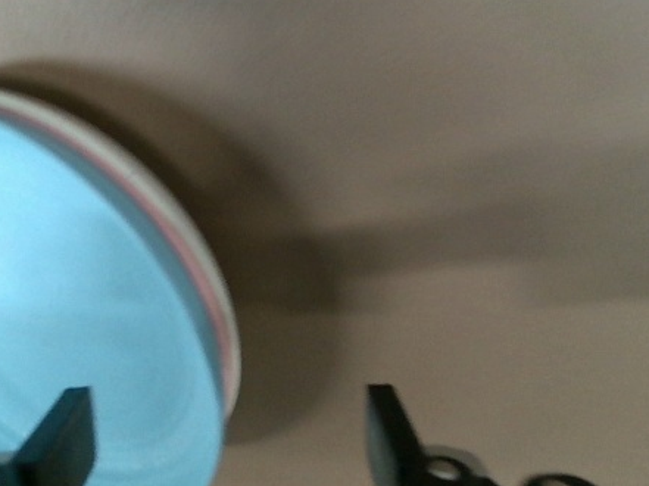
Tell me the sideways offset of the blue plate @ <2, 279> relative to the end effector.
A: left: 10.3 centimetres B: right: 10.3 centimetres
A
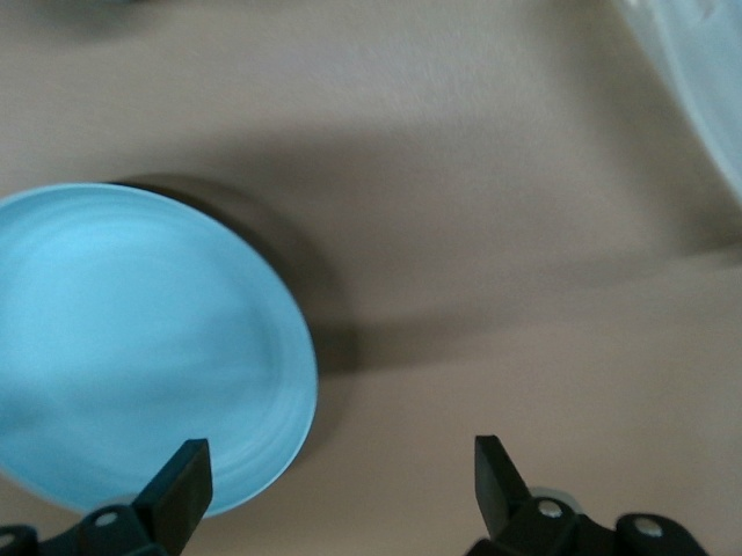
Tell me the sideways offset of the blue plate @ <153, 335> relative to the end effector.
A: right: 11.2 centimetres B: left: 11.2 centimetres
B
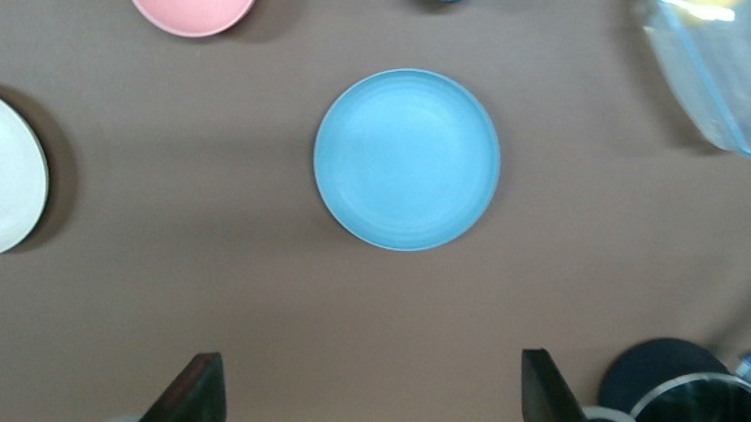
Tell me the sideways offset of the blue plate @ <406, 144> relative to the end effector.
Right: 1.3 centimetres.
